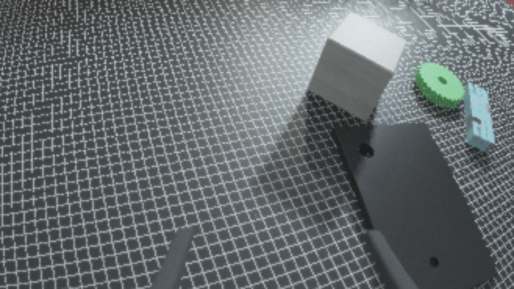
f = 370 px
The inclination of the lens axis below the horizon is 51 deg.
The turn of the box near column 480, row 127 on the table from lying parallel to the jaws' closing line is 70 deg.
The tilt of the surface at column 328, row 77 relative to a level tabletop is 90 deg.
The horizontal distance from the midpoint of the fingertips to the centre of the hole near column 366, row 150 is 14.7 centimeters.
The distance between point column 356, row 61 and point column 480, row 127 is 15.7 centimeters.
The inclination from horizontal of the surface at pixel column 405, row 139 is 0 deg.
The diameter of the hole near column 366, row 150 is 1.4 centimeters.
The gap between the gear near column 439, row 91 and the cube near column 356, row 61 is 4.5 centimeters.
